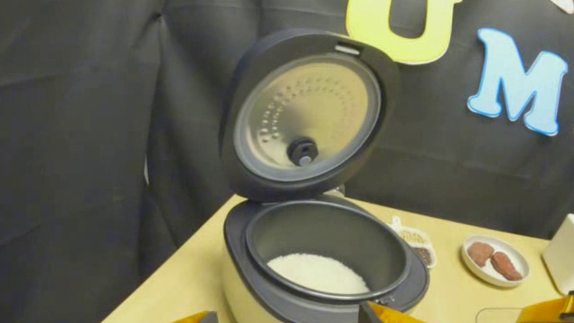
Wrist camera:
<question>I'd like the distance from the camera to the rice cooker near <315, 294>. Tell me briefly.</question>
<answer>Roughly 0.254 m.</answer>
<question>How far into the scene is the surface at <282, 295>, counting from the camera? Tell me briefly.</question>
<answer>Close to 0.257 m.</answer>
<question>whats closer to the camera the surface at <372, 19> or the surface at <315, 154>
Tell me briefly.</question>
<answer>the surface at <315, 154></answer>
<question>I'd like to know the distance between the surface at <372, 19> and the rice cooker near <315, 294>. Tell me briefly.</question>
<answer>Somewhere around 0.765 m.</answer>
